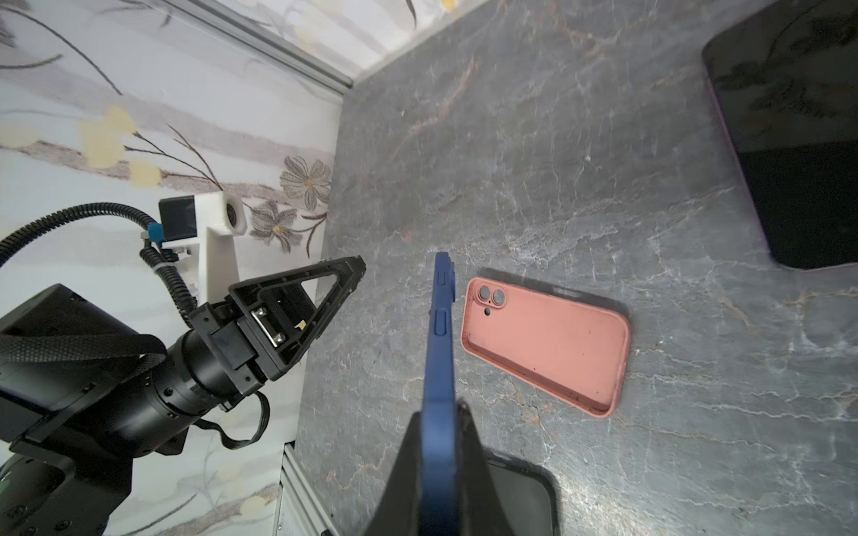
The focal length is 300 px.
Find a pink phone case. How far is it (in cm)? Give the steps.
Pixel: (548, 343)
Edge pixels: (462, 327), (625, 369)
Size in pixels = sqrt((625 - 462)**2 + (369 - 327)**2) = 168 px
True size ~ 15.0 cm
Distance from the camera = focal length * true size / size in pixels = 300 * 15.0 / 168 = 26.8 cm
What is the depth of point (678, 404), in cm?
19.7
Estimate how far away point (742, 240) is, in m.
0.184
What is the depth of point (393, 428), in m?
0.400
